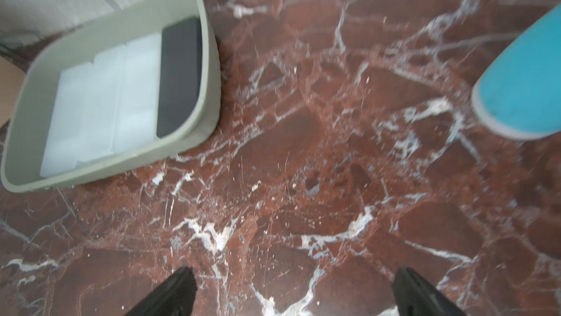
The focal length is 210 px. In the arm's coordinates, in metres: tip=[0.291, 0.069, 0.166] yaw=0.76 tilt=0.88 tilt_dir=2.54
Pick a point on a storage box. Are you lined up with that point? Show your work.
Storage box: pixel (130, 164)
Going straight down, the gripper lands at: (328, 259)
Gap right in the image: about -0.259 m
Gap up in the image: about 0.107 m
Image right, in the arm's axes = (cos(yaw), sin(yaw)) = (cos(0.76), sin(0.76)) = (0.725, 0.689)
Image up, in the arm's axes = (-sin(yaw), cos(yaw)) = (-0.689, 0.725)
Move = gap right * image right + gap up * image up = -0.259 * (0.725, 0.689) + 0.107 * (-0.689, 0.725) = (-0.261, -0.101) m
Target = tip + move = (0.291, 0.069) + (-0.261, -0.101) = (0.030, -0.032) m
Length of the move = sqrt((-0.261)^2 + (-0.101)^2) = 0.280 m
Lined up (within 0.02 m)? 0.280 >= 0.02, so no
